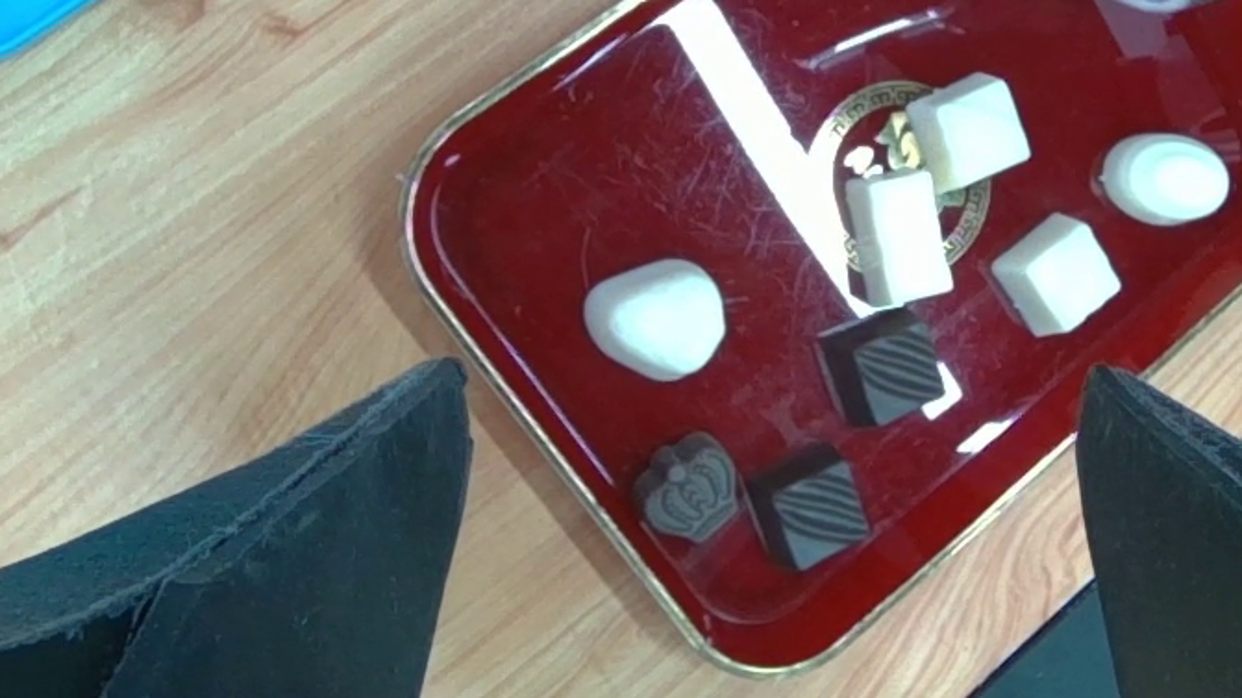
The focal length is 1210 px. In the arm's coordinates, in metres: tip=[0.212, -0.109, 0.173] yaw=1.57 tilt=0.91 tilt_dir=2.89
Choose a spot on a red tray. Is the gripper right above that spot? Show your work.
Red tray: at (658, 149)
Spot straight below the gripper: (575, 318)
Gap right in the picture ~ 0.021 m
Gap up in the picture ~ 0.044 m
Picture right, in the arm's axes = (cos(yaw), sin(yaw)) = (cos(1.57), sin(1.57)) = (0.001, 1.000)
Picture up, in the arm's axes = (-sin(yaw), cos(yaw)) = (-1.000, 0.001)
Move = gap right * picture right + gap up * picture up = 0.021 * (0.001, 1.000) + 0.044 * (-1.000, 0.001) = (-0.044, 0.021) m
New position = tip + move = (0.212, -0.109) + (-0.044, 0.021) = (0.168, -0.088) m
Distance to move = sqrt((-0.044)**2 + 0.021**2) = 0.049 m
Lined up (within 0.02 m)? 0.049 >= 0.02, so no
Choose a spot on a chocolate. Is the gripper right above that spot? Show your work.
Chocolate: at (806, 491)
Spot straight below the gripper: (575, 318)
Gap right in the picture ~ 0.059 m
Gap up in the picture ~ -0.044 m
Picture right, in the arm's axes = (cos(yaw), sin(yaw)) = (cos(1.57), sin(1.57)) = (0.001, 1.000)
Picture up, in the arm's axes = (-sin(yaw), cos(yaw)) = (-1.000, 0.001)
Move = gap right * picture right + gap up * picture up = 0.059 * (0.001, 1.000) + (-0.044) * (-1.000, 0.001) = (0.044, 0.059) m
New position = tip + move = (0.212, -0.109) + (0.044, 0.059) = (0.256, -0.050) m
Distance to move = sqrt(0.044**2 + 0.059**2) = 0.074 m
Lined up (within 0.02 m)? 0.074 >= 0.02, so no
